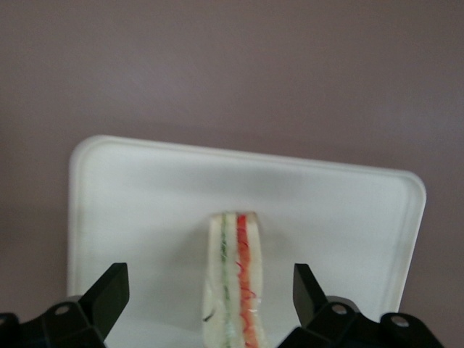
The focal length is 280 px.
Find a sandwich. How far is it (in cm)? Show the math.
Pixel: (233, 283)
Edge pixels: (204, 282), (262, 279)
Span in the image = √((262 - 204)² + (282 - 279)²) = 58 px
True span ≈ 6.4 cm
Depth = focal length × true span / span in the image = 280 × 6.4 / 58 = 30.9 cm
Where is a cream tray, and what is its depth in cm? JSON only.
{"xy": [146, 196], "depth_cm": 29.2}
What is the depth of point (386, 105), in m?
0.299
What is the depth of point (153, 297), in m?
0.312
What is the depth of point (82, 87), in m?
0.270
